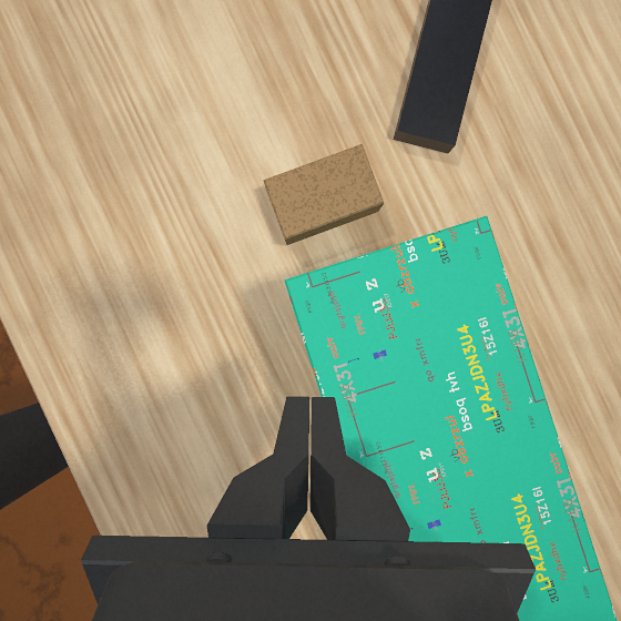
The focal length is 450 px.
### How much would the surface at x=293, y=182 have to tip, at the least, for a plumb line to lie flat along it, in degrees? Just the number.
90

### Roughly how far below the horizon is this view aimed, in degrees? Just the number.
89

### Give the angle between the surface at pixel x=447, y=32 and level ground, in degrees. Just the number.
0

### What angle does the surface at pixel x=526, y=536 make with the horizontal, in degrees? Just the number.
0

